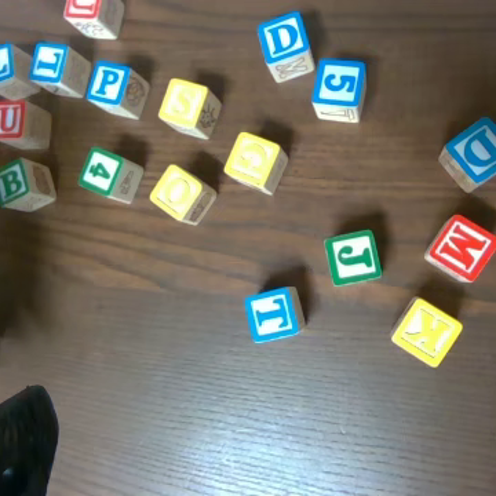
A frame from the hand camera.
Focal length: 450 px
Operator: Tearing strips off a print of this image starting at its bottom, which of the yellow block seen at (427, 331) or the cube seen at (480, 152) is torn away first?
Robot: the yellow block
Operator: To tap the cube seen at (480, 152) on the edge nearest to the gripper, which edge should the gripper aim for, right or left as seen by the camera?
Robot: left
